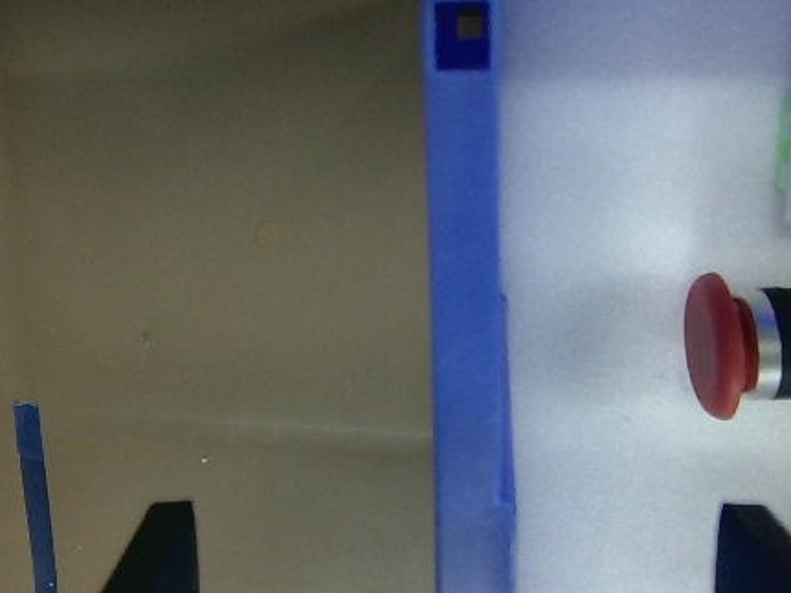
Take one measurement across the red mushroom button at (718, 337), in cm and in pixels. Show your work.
Real span ≈ 3.9 cm
Edges: (713, 272), (726, 420)
Span in pixels = √((726 - 713)² + (420 - 272)²) = 149 px
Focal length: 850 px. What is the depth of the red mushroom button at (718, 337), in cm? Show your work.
Distance from the camera = focal length × real span / span in pixels = 850 × 3.9 / 149 = 22.2 cm
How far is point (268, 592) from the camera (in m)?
0.320
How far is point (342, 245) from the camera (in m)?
0.282
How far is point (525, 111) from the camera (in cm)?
24.6
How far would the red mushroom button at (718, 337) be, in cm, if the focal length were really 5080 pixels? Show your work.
Distance from the camera = focal length × real span / span in pixels = 5080 × 3.9 / 149 = 133.0 cm
